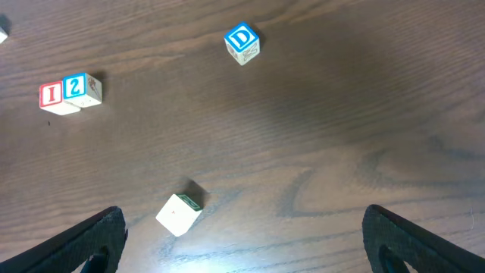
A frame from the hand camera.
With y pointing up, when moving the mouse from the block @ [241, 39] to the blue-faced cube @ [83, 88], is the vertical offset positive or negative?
negative
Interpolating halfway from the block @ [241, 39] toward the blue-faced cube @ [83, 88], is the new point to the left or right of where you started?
left
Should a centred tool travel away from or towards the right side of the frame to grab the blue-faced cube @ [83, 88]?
away from
